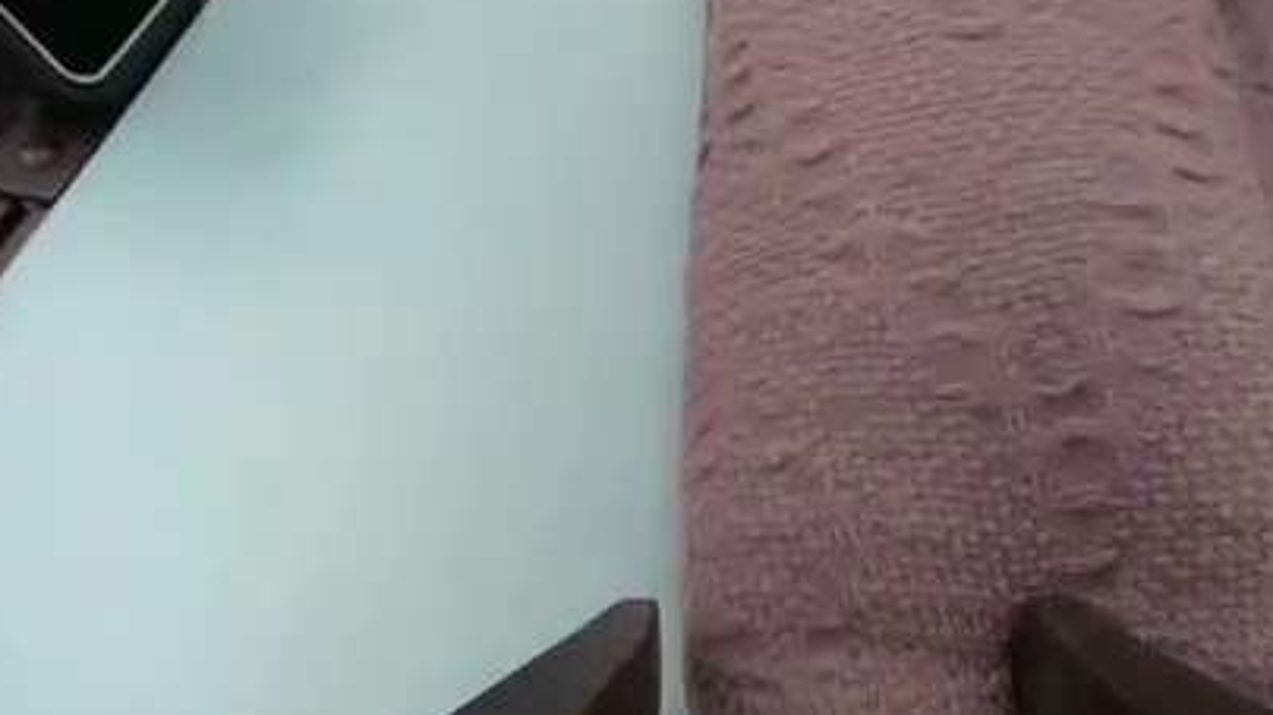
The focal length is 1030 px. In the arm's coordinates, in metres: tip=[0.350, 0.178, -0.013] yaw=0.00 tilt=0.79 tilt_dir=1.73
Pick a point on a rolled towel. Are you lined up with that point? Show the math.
Rolled towel: at (1047, 376)
Spot straight below the gripper: (834, 647)
Error right in the image ≈ 0.025 m
Error up in the image ≈ 0.029 m
Image right, in the arm's axes = (cos(yaw), sin(yaw)) = (cos(0.00), sin(0.00)) = (1.000, 0.000)
Image up, in the arm's axes = (-sin(yaw), cos(yaw)) = (0.000, 1.000)
Move = error right × image right + error up × image up = 0.025 × (1.000, 0.000) + 0.029 × (0.000, 1.000) = (0.025, 0.029) m
Target = tip + move = (0.350, 0.178) + (0.025, 0.029) = (0.375, 0.207) m
Distance to move = √(0.025² + 0.029²) = 0.038 m
Lined up (within 0.02 m)? 0.038 ≥ 0.02, so no
